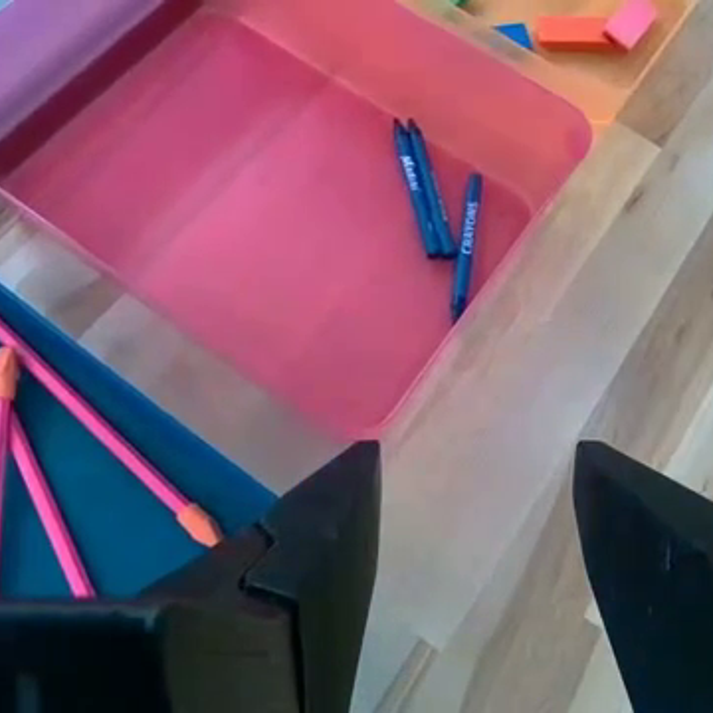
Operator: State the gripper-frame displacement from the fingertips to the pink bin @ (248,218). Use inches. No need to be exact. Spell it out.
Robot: left by four inches, up by zero inches and forward by ten inches
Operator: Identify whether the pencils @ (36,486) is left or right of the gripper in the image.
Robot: left
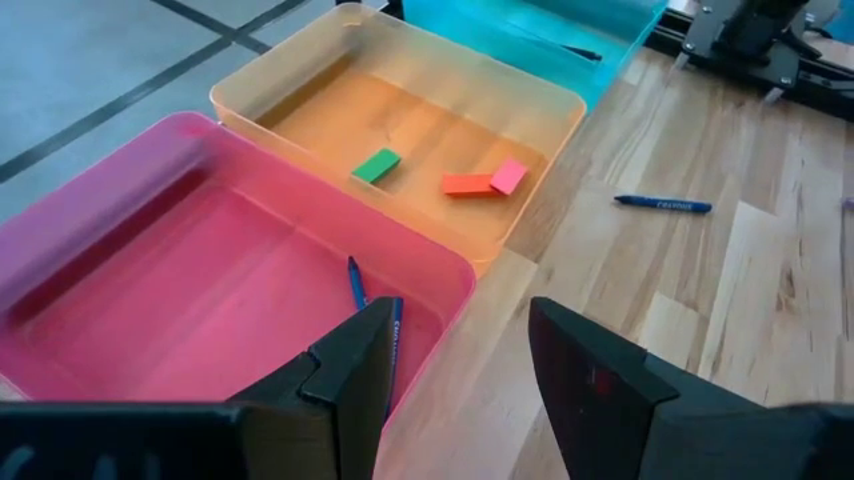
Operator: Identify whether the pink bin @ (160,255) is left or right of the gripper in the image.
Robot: left
